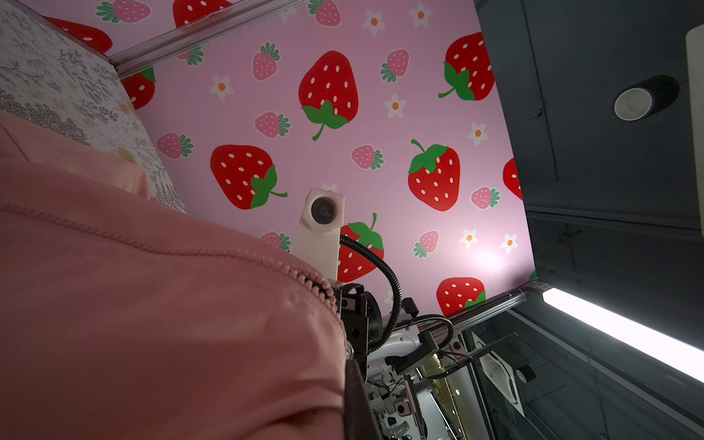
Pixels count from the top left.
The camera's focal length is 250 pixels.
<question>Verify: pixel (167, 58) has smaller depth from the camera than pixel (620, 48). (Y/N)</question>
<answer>Y</answer>
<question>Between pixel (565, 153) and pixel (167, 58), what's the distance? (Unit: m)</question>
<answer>Around 2.9 m</answer>
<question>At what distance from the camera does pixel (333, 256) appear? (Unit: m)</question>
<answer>Around 0.2 m</answer>
